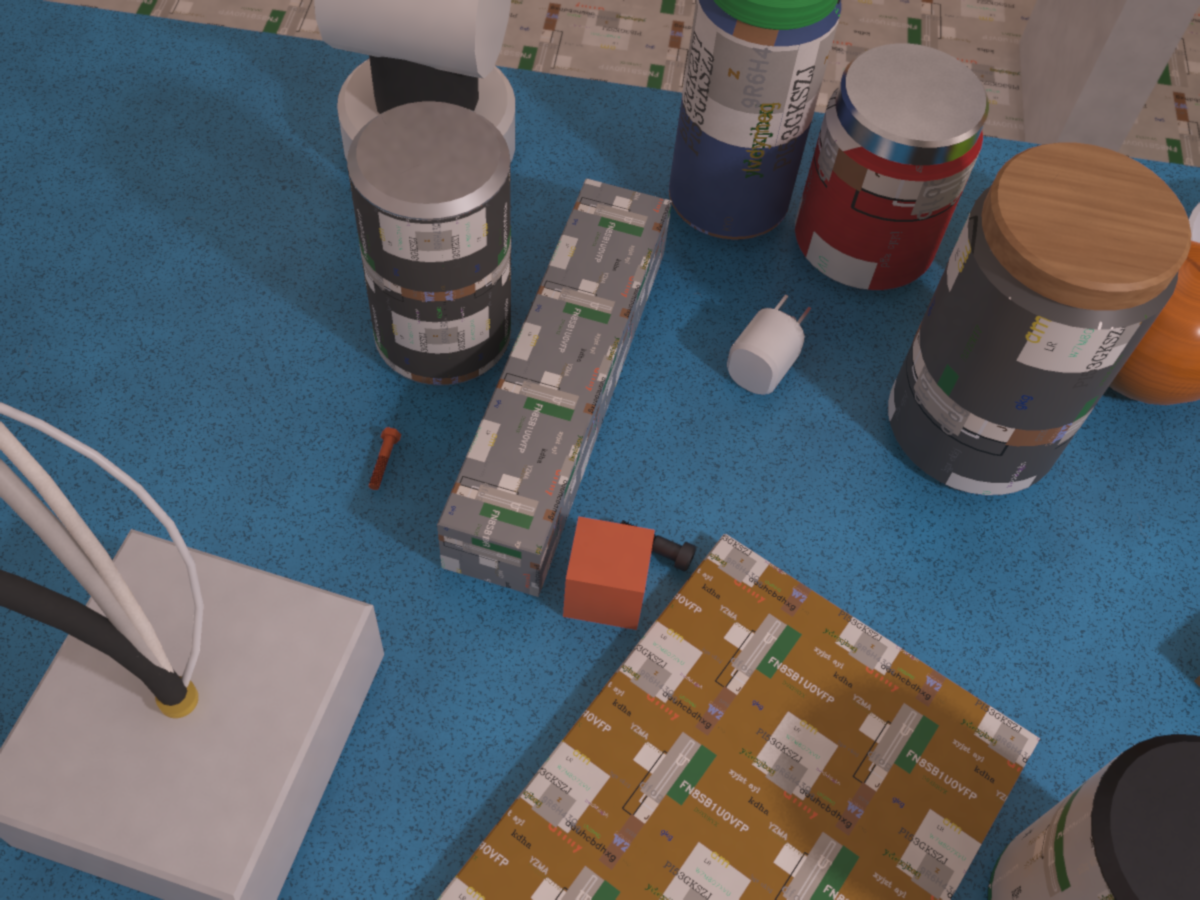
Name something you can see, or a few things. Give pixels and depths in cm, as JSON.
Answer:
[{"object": "block", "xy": [607, 573], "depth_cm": 50.1}, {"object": "can", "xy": [435, 239], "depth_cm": 49.9}]

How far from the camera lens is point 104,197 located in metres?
0.64

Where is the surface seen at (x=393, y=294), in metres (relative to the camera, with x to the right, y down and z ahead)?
(-0.089, -0.067, 0.534)

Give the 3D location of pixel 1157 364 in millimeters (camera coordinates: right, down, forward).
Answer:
(252, -39, 561)

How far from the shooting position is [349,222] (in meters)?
0.64

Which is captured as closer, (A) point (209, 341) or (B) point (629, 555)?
(B) point (629, 555)

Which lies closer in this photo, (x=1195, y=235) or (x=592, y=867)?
(x=592, y=867)

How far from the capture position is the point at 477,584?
535 mm

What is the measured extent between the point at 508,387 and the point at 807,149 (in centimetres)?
25.6

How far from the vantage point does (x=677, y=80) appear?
191.2 centimetres

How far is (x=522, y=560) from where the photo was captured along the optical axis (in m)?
0.51

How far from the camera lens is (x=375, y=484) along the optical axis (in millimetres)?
552

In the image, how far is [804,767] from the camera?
1.603 ft

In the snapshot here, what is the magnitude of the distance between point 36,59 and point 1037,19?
5.364 ft

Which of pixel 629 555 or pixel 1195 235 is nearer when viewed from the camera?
pixel 629 555

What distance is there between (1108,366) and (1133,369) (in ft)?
0.30

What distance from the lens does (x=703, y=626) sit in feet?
1.70

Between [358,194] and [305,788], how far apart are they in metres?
0.23
